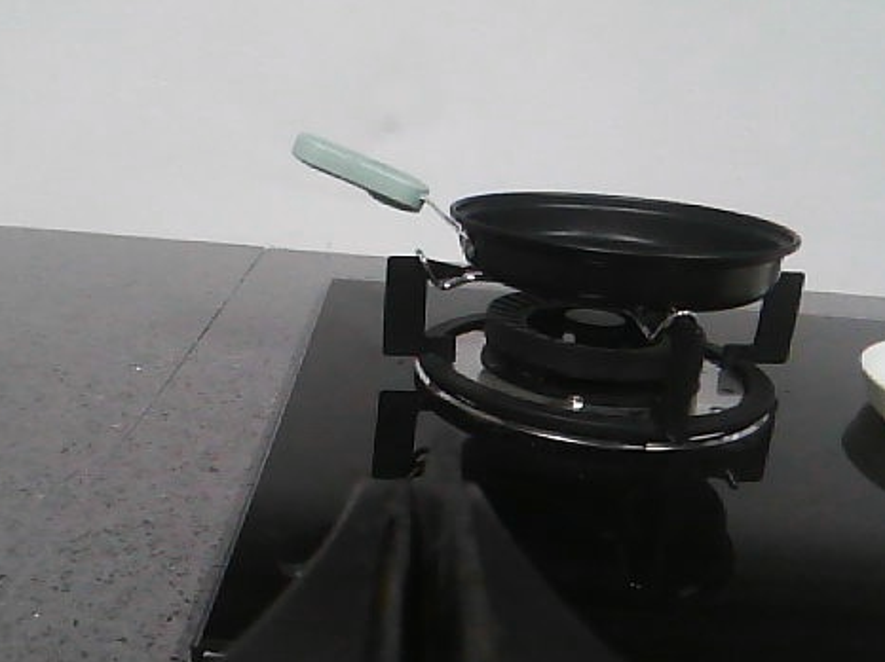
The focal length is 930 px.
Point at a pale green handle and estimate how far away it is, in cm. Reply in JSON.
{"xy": [359, 171], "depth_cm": 38.8}
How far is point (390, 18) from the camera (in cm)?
68.9
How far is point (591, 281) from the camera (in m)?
0.382
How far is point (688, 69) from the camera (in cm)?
70.1
